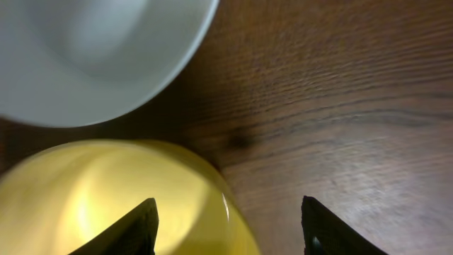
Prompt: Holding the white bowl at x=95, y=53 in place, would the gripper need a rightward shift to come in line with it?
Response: Nope.

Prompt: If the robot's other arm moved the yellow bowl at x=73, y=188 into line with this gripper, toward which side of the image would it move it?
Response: Right.

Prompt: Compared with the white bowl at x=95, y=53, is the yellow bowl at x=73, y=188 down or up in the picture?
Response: Down.

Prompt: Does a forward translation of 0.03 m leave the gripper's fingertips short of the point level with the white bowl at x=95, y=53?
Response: Yep.

